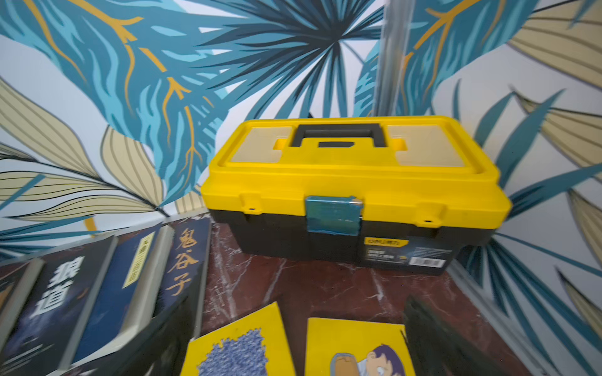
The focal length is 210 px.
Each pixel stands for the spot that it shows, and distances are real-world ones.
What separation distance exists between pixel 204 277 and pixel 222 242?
72 millimetres

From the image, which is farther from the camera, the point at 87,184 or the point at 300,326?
the point at 87,184

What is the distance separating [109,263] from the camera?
37.1cm

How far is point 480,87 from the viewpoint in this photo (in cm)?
28.1

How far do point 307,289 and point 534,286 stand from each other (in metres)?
0.297

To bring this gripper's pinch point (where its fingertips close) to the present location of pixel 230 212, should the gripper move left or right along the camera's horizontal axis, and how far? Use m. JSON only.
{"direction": "left", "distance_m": 0.090}

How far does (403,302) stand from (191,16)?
0.510 m

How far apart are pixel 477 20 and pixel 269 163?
314 mm

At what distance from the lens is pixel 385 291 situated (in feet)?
1.041

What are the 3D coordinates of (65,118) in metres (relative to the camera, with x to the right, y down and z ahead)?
(-0.386, -0.103, 0.354)

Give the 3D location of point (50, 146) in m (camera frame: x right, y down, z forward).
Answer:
(-0.429, -0.063, 0.370)

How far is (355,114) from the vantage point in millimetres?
484

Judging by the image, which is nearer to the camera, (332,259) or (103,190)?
(332,259)

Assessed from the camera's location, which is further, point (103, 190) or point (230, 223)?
point (103, 190)

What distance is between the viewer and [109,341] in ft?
0.872

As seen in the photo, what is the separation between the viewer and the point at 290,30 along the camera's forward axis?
14.42 inches

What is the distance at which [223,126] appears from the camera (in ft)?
1.403

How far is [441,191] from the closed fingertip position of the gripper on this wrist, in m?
0.205

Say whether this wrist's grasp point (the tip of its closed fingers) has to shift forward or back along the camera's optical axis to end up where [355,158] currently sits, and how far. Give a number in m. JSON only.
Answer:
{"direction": "forward", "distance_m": 0.166}

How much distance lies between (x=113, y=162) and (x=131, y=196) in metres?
0.080

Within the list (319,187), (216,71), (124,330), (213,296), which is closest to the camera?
(319,187)

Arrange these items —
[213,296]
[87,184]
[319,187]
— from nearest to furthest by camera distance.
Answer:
[319,187]
[213,296]
[87,184]

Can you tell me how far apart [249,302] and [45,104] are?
0.439 metres

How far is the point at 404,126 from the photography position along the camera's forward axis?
30.5cm

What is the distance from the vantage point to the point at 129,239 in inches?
16.06

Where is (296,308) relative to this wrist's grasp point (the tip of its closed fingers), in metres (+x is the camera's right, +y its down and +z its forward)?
(0.001, 0.120, 0.217)

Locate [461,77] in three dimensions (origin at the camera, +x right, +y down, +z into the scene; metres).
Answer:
(0.238, -0.144, 0.304)
